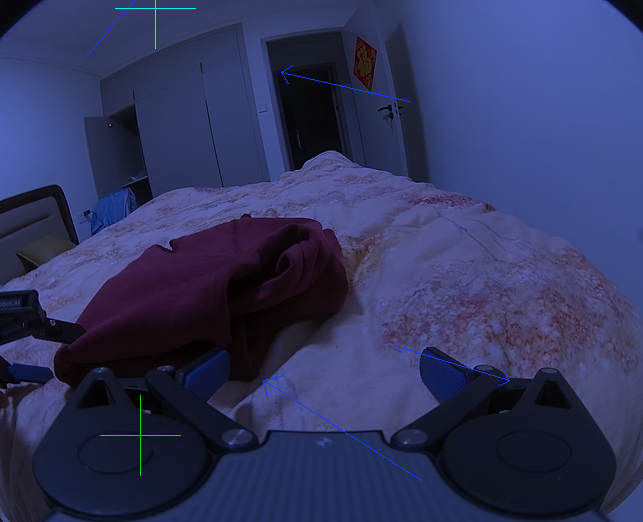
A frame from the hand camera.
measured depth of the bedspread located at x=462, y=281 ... 0.20 meters
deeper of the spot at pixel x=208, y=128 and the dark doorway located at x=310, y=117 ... the dark doorway located at x=310, y=117
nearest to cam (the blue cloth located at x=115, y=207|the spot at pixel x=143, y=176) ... the blue cloth located at x=115, y=207
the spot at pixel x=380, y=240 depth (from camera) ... 0.33 meters
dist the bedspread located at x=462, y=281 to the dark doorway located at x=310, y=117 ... 4.41 meters
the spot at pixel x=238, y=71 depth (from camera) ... 2.33 meters
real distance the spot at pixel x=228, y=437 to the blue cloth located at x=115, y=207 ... 3.01 meters
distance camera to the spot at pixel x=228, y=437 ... 0.06 meters
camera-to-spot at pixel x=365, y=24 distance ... 1.74 meters
